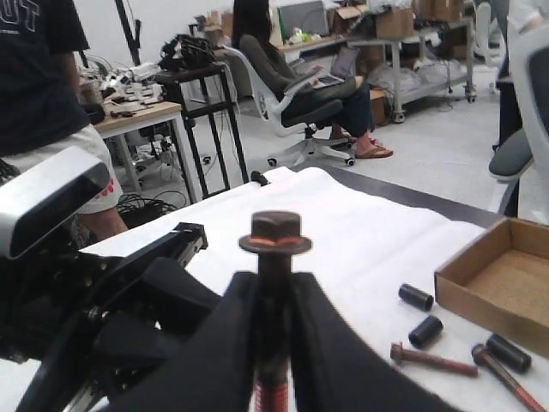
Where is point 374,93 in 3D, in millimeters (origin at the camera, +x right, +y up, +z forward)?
(831, 781, 3503)

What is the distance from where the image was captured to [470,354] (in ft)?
1.307

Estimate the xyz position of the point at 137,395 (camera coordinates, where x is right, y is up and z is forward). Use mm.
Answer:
(-20, -31, 63)

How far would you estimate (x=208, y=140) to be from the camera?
3407 millimetres

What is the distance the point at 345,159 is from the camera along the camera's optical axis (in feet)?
9.602

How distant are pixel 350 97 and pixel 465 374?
2.510 meters

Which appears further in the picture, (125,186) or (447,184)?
(125,186)

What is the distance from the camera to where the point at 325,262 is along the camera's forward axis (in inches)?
22.66

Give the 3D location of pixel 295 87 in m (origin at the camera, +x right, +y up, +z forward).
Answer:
(0.132, 0.621, 2.613)

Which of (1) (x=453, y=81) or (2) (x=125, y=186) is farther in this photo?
(1) (x=453, y=81)

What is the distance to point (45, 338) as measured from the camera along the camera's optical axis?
0.729 feet

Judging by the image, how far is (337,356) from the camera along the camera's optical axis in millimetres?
76

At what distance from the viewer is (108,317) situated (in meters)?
0.223

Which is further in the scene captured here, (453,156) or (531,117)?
(453,156)

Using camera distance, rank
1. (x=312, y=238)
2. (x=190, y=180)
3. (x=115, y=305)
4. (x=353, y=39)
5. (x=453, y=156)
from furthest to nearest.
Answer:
(x=353, y=39) > (x=453, y=156) > (x=190, y=180) > (x=312, y=238) > (x=115, y=305)

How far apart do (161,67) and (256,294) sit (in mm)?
2151

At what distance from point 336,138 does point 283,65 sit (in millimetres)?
738

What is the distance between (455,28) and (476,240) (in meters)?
3.964

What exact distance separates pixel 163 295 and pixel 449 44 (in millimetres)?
4362

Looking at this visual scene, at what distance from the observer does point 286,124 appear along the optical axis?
2.755 m

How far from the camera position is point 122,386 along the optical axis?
21.4 centimetres

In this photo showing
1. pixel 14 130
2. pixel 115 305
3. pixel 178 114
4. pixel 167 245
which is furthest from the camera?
pixel 178 114

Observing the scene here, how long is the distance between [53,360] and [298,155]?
2.964 meters
